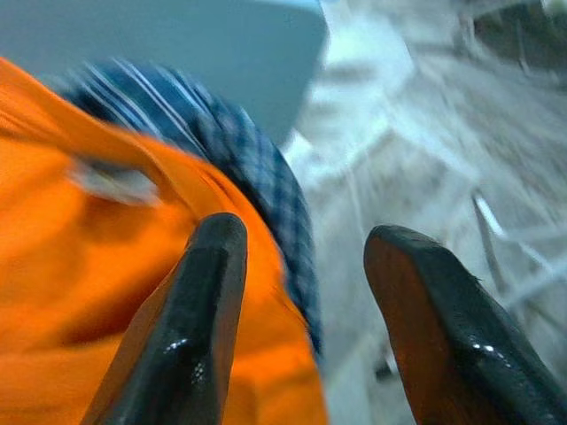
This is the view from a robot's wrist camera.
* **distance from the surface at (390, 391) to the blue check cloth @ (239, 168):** 0.725m
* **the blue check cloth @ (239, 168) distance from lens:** 0.189m
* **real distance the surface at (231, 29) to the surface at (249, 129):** 0.118m
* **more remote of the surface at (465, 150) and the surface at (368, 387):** the surface at (465, 150)
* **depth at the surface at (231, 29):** 0.273m
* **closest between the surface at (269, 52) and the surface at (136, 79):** the surface at (136, 79)
